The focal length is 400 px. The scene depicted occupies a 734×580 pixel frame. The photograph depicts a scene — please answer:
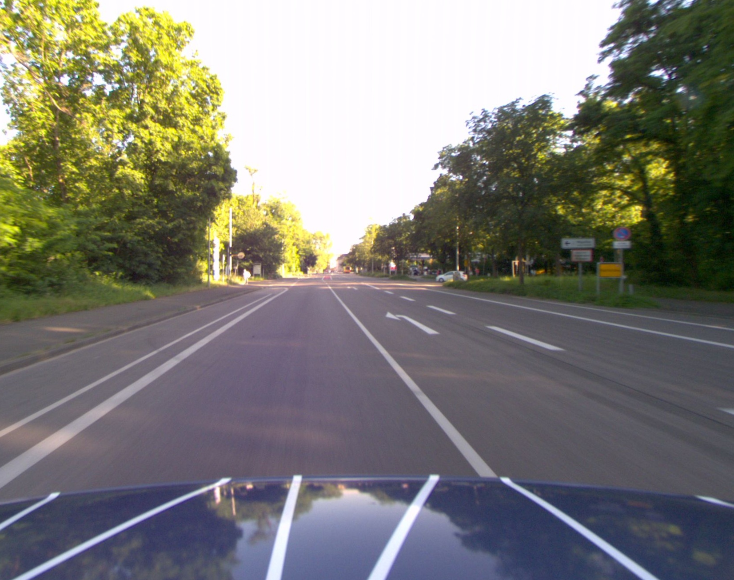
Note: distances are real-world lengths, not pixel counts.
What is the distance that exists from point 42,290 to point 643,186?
32606mm

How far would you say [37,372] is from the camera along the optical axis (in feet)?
21.4

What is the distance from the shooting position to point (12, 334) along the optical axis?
9143 mm

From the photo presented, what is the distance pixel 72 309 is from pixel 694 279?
30678 mm

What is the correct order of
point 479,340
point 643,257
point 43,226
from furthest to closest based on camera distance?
point 643,257
point 43,226
point 479,340

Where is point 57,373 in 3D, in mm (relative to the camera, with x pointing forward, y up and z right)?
(6387, -1496, -5523)

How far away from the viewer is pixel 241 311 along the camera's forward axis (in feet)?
54.4

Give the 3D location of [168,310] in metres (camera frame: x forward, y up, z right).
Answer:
(15.59, -0.87, -8.34)

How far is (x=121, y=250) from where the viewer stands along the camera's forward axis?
24.5 metres

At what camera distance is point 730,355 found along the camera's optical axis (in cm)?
892

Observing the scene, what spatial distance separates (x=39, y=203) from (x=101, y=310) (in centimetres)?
460

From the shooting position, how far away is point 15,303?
1055cm

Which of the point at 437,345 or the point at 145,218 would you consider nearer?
the point at 437,345

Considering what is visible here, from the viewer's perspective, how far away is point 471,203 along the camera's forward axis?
2524 cm

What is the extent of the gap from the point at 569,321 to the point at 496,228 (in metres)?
15.7

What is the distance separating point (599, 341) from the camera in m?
10.0

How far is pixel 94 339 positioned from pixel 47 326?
3.08 m

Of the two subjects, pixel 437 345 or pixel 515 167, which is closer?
pixel 437 345

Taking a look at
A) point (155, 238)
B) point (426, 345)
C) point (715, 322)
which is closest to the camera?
point (426, 345)

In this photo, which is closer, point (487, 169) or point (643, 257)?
point (487, 169)

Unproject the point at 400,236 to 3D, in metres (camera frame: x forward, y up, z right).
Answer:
(66.37, 8.73, 4.58)

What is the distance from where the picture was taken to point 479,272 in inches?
2426

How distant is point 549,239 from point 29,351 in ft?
80.0
